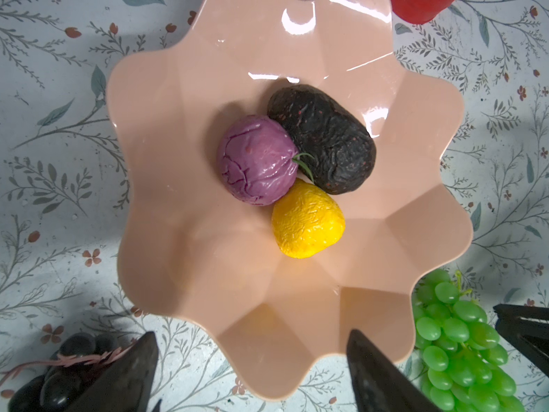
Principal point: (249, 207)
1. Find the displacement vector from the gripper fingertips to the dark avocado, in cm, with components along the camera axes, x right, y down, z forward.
(5.2, -10.0, 6.5)
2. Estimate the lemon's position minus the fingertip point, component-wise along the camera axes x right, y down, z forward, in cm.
(3.9, -4.7, 6.4)
